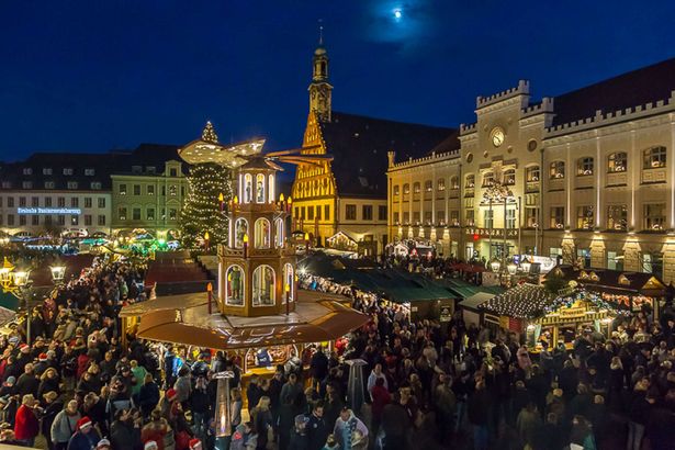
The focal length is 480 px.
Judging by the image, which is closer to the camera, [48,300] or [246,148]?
[246,148]

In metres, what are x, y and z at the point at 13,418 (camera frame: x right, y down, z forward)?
(-5.83, 3.49, 8.73)

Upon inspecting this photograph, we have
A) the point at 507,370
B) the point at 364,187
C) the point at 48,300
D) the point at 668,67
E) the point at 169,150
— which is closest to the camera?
the point at 507,370

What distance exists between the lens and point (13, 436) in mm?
7340

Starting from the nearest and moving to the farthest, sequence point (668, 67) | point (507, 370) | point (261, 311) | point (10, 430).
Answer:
point (10, 430), point (507, 370), point (261, 311), point (668, 67)

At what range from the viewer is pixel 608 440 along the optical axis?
7789 millimetres

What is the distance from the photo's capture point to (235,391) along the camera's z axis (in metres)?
8.80

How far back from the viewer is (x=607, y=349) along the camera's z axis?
38.9 ft

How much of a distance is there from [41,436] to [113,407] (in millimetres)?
2259

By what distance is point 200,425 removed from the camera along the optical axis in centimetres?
947

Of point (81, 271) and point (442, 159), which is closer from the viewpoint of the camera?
point (81, 271)

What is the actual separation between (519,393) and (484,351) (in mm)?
4014

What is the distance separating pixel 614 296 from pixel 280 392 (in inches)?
597

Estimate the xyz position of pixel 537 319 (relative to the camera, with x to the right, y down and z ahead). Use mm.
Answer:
(6205, 2949, 15055)

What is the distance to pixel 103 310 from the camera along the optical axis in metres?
17.2

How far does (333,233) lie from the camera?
50.4 metres

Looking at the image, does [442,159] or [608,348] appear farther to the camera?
[442,159]

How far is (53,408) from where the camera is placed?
852 centimetres

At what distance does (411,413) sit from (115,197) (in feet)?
194

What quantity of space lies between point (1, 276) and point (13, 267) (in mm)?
472

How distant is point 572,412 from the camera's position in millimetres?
8602

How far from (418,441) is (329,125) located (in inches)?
1909

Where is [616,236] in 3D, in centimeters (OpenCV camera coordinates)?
(1592, 66, 2767)
